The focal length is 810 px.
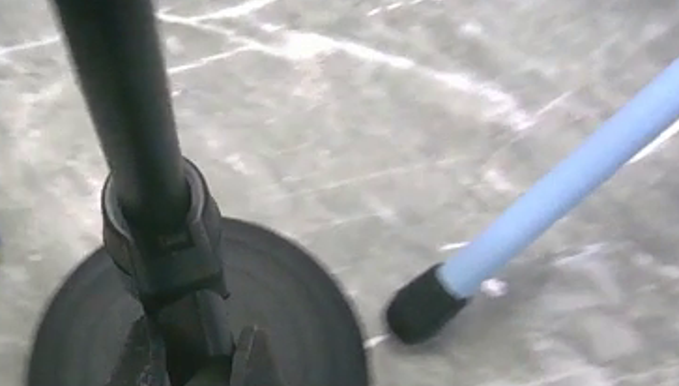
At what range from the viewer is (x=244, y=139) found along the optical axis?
0.315 meters

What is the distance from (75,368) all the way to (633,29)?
26.0 cm

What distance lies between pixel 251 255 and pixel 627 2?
0.195 m

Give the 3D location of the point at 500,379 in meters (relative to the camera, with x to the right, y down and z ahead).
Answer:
(0.054, 0.064, 0.284)

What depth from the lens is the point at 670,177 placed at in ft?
1.067

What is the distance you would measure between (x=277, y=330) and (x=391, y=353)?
4.1 cm

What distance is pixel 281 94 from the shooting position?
1.065 feet

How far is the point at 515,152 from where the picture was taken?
0.323 m

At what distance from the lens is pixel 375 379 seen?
0.279m

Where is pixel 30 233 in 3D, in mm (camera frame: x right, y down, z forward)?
(-115, 15, 289)

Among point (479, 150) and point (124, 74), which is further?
point (479, 150)

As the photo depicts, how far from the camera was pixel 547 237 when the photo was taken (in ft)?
1.014

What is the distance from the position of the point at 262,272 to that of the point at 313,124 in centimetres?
6.7

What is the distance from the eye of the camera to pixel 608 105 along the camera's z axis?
33.7 centimetres

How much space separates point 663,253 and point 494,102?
0.084m

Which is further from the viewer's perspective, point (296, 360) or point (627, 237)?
point (627, 237)

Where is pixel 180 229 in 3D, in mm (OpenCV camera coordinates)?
(-26, 6, 131)

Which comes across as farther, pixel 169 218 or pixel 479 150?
pixel 479 150

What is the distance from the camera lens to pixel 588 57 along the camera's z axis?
1.135 ft

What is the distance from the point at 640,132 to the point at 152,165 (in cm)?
16.9

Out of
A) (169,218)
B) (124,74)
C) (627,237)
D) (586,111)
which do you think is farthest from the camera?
(586,111)

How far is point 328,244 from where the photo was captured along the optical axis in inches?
11.78

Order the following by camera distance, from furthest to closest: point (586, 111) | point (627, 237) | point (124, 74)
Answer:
point (586, 111) → point (627, 237) → point (124, 74)
